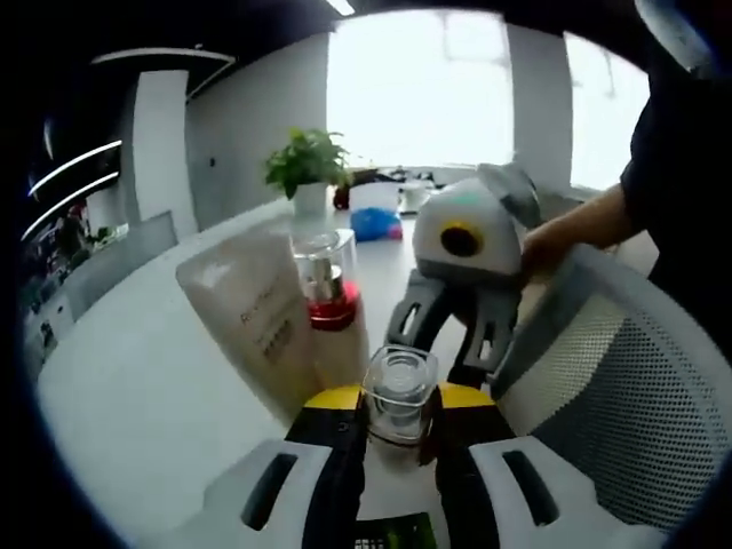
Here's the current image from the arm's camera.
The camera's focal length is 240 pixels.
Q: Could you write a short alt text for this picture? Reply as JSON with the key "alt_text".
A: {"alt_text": "Fisheye view of a gripper holding a small clear object over a white table in a bright room, with a second gripper device nearby."}
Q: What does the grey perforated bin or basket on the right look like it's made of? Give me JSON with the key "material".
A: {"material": "mesh, probably metal"}
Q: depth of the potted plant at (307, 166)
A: 75.1 cm
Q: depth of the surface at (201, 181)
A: 208.6 cm
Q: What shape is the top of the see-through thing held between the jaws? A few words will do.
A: Square with rounded corners
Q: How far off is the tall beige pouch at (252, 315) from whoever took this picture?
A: 7.7 cm
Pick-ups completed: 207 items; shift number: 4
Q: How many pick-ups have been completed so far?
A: 207 items
